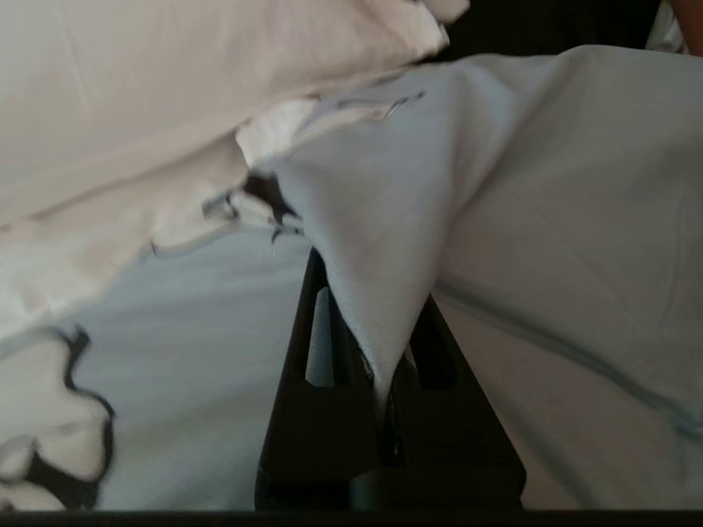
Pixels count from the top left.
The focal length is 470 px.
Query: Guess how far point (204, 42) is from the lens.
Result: 579 millimeters.
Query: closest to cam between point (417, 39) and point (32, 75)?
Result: Point (32, 75).
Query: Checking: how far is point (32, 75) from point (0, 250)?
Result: 222 millimeters.
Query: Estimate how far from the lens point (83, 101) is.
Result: 549 millimeters.
